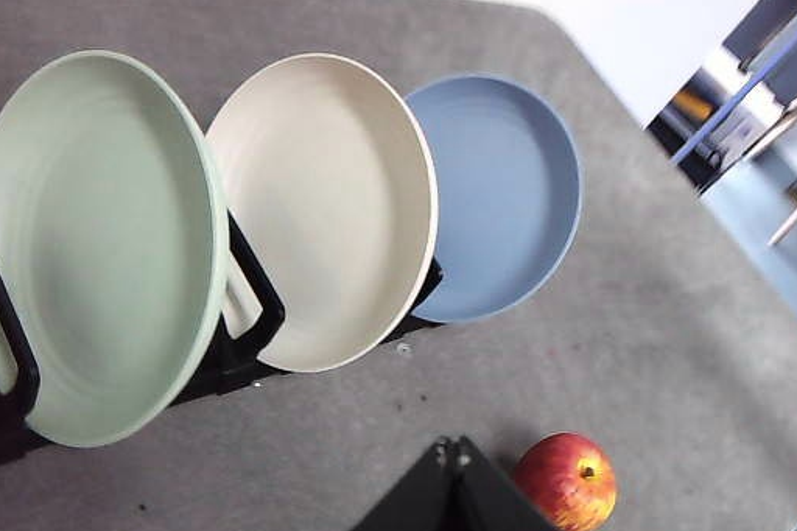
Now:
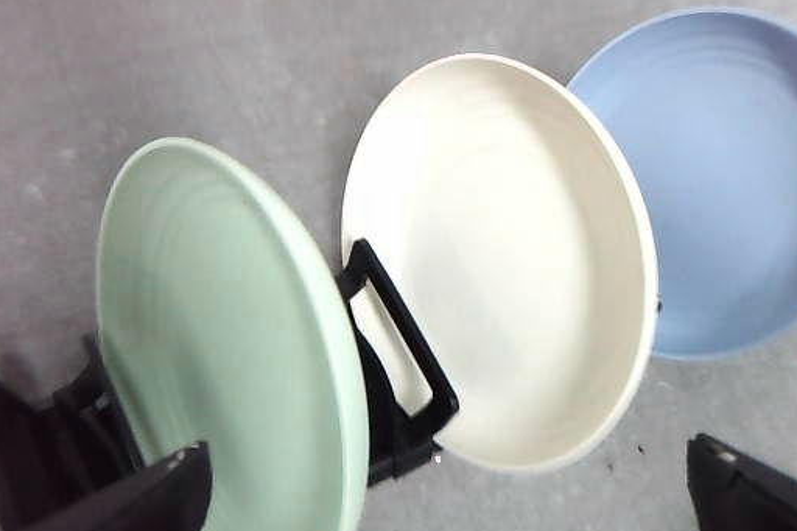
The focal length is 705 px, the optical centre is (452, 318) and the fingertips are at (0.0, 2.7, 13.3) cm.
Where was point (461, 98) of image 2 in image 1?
[302, 92]
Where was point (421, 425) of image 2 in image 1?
[248, 341]
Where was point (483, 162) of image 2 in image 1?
[317, 139]
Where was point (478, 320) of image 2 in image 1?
[302, 263]
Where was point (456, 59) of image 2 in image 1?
[303, 57]
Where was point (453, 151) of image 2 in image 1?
[293, 131]
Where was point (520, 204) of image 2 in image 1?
[344, 171]
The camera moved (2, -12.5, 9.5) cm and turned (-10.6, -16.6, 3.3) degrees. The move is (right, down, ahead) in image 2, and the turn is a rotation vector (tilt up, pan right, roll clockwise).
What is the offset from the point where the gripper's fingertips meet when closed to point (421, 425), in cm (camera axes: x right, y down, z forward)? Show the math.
Match in image 1: (248, 341)
Lens distortion: small
Without the rotation = (248, 341) rotated by (10.6, 16.6, -3.3) degrees = (455, 216)
Parallax in y = 216 - 425 = -209 px
Pixels from centre = 216 - 318 = -102 px
Depth = (focal length * move down - pixels from centre * move ahead) / parallax = (705 * (-12.5) - (-102) * 9.5) / (-209) = (-8812.5 - (-969)) / (-209) = -7843.5 / (-209) = 37.5 cm
Right of the camera = (x - centre x) * depth / focal length = (421 - 452) * 37.5 / 705 = -1.6 cm
Down from the camera = (y - centre y) * depth / focal length = (425 - 318) * 37.5 / 705 = 5.7 cm
Offset = (right, down, depth) - fingertips = (-1.6, 5.7, 37.5) - (0.0, 2.7, 13.3) = (-1.6, 3.0, 24.2) cm
Between the fingers? no
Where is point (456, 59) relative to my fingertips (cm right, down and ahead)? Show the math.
Match in image 1: (303, 57)
Lens distortion: small
Without the rotation = (303, 57) rotated by (10.6, 16.6, -3.3) degrees = (486, -93)
Parallax in y = -93 - 59 = -152 px
Pixels from centre = -93 - 318 = -411 px
Depth = (focal length * move down - pixels from centre * move ahead) / parallax = (705 * (-12.5) - (-411) * 9.5) / (-152) = (-8812.5 - (-3904.5)) / (-152) = -4908 / (-152) = 32.3 cm
Right of the camera = (x - centre x) * depth / focal length = (456 - 452) * 32.3 / 705 = 0.2 cm
Down from the camera = (y - centre y) * depth / focal length = (59 - 318) * 32.3 / 705 = -11.9 cm
Offset = (right, down, depth) - fingertips = (0.2, -11.9, 32.3) - (0.0, 2.7, 13.3) = (0.2, -14.6, 19.0) cm
Between the fingers? no
